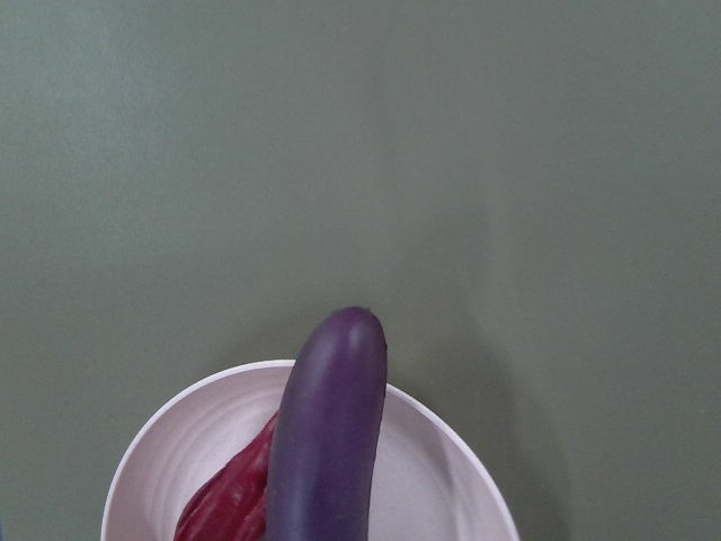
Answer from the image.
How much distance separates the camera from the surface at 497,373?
27.1 centimetres
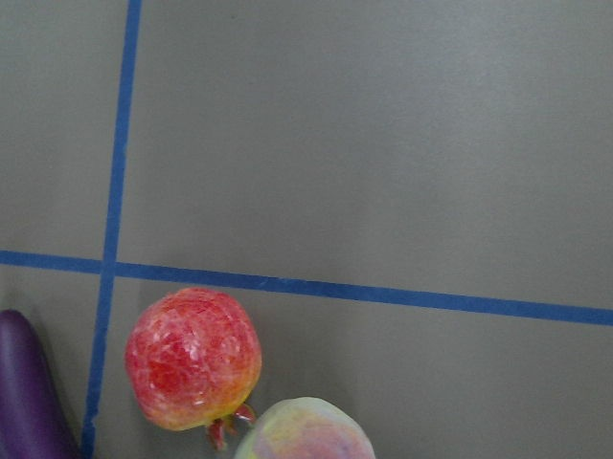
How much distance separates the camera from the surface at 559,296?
28.1 centimetres
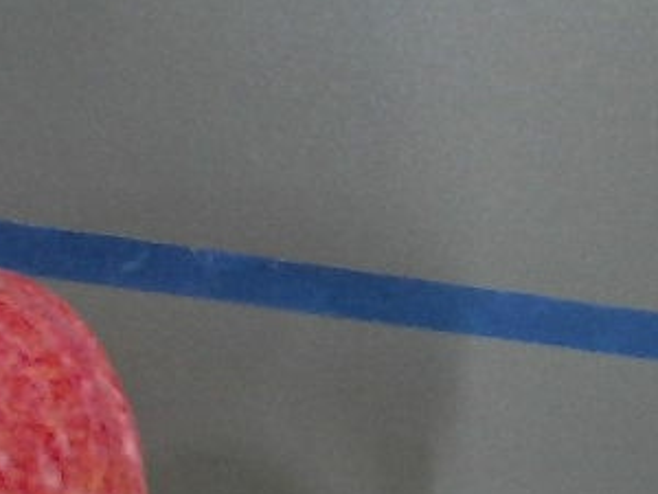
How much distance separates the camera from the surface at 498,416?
21.1 centimetres
